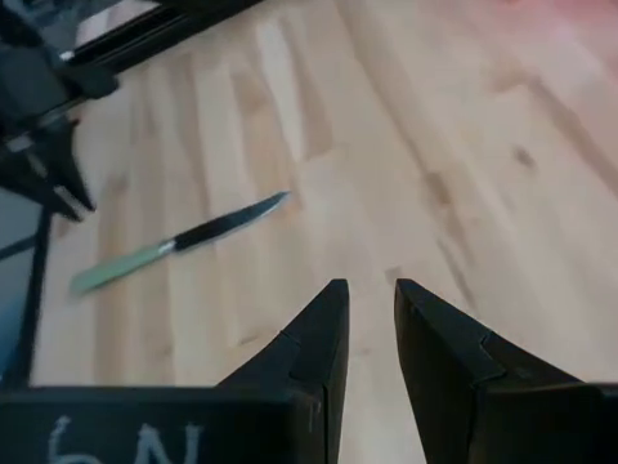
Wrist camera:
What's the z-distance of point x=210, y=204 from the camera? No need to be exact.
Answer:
Seen from the camera, point x=210, y=204 lies at a depth of 40cm.
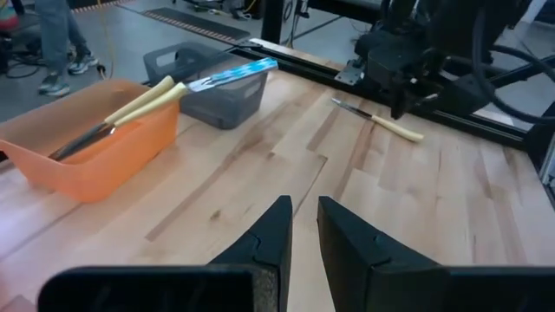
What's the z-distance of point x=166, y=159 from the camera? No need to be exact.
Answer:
Seen from the camera, point x=166, y=159 lies at a depth of 41cm.
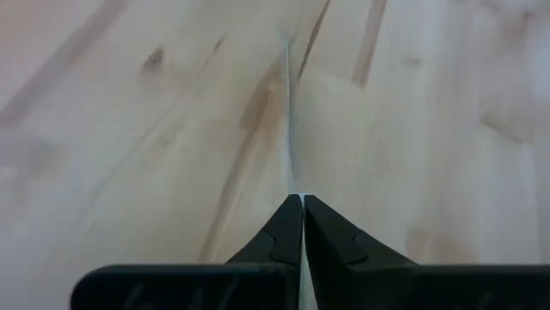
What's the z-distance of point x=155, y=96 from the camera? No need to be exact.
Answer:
Seen from the camera, point x=155, y=96 lies at a depth of 15cm.
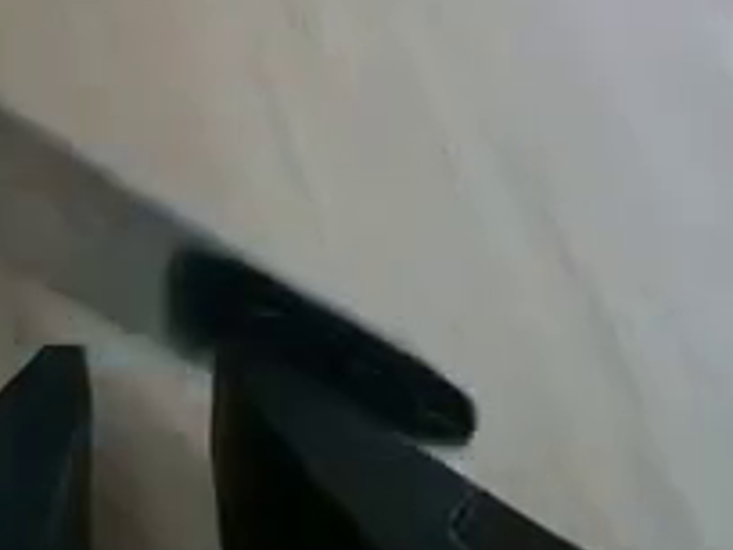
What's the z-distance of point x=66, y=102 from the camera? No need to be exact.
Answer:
Seen from the camera, point x=66, y=102 lies at a depth of 13cm.
